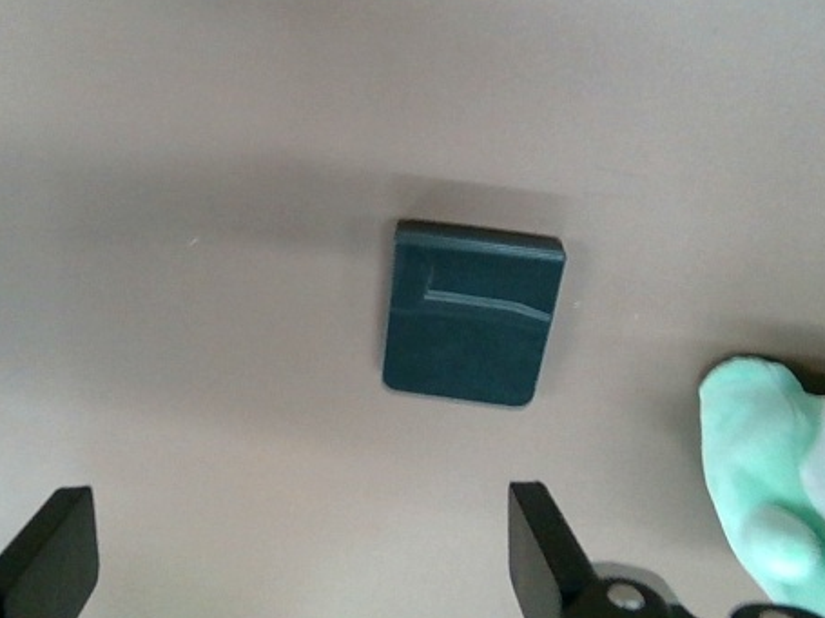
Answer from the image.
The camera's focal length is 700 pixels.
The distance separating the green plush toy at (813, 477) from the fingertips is 19.4 centimetres.
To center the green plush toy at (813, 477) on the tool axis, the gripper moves 17.5 centimetres right and 3.3 centimetres down.
